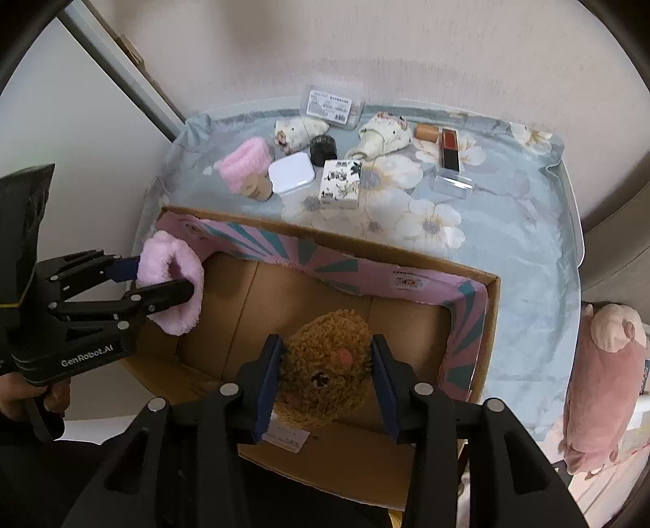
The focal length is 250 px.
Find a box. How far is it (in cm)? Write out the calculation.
Pixel: (341, 175)
Edges: (320, 182), (359, 185)
Size in pixels = sqrt((359 - 320)**2 + (185 - 182)**2) = 39 px
True size ~ 4.7 cm
Depth = focal length * true size / size in pixels = 250 * 4.7 / 39 = 30.1 cm
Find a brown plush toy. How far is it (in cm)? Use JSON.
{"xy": [326, 362], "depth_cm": 10.7}
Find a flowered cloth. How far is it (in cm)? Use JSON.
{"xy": [513, 230], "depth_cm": 23.0}
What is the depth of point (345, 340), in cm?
11.3
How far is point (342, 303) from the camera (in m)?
0.250
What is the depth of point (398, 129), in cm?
29.1
